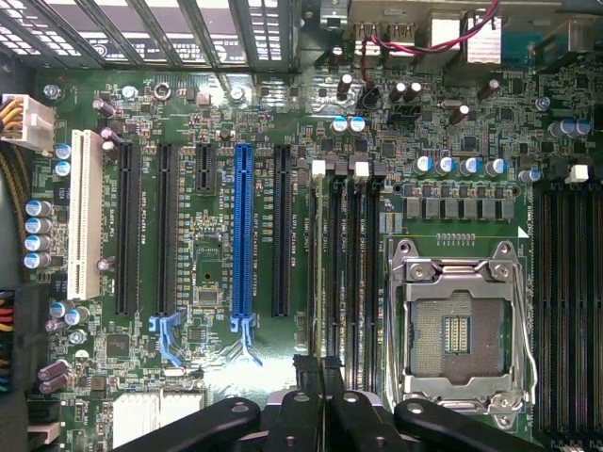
I'd like to know the width of the empty processor socket at pixel (457, 330). [centimeters]
Answer:
4.8
Length of the straight line joining the ram at pixel (319, 269) and the empty processor socket at pixel (457, 330) in centimeters?
Answer:
8.3
